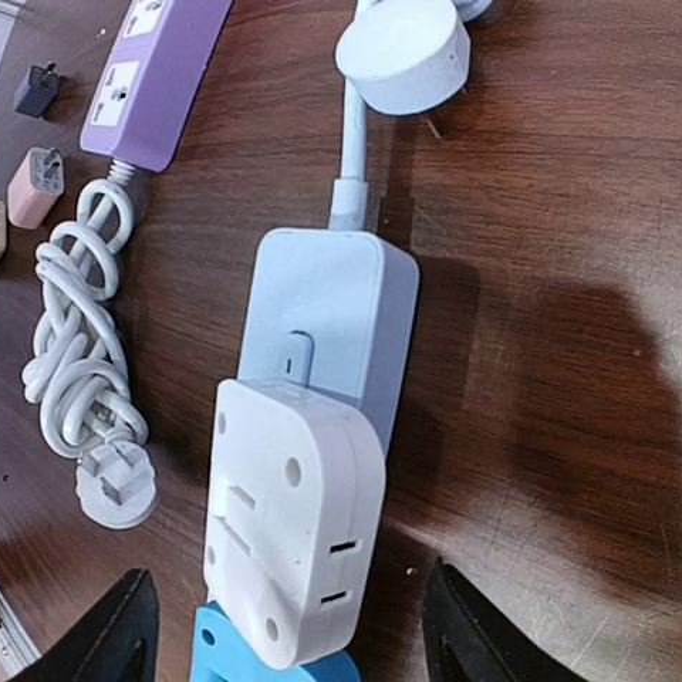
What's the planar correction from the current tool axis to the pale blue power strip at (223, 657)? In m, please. left: 0.019 m, down: 0.049 m
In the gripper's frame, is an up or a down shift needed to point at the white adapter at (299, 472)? up
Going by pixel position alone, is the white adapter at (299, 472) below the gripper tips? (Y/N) N
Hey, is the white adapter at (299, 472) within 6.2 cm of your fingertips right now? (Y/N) Y
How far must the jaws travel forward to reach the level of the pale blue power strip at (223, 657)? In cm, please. 1.1 cm
